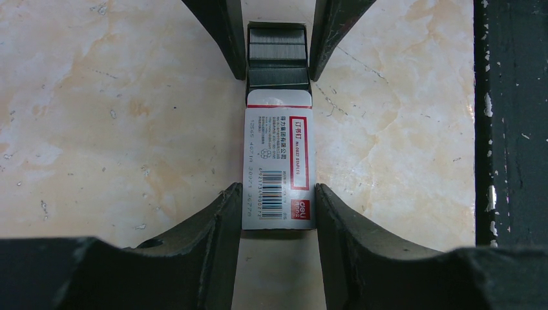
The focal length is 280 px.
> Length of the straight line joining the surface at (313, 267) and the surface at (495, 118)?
15.2 cm
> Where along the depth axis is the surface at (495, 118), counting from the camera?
17.9 cm
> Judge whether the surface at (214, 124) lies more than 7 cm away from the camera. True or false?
true
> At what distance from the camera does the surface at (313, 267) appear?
14.3 cm
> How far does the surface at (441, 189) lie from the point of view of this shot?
16.2 cm
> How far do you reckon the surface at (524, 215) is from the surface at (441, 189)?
4.7 cm
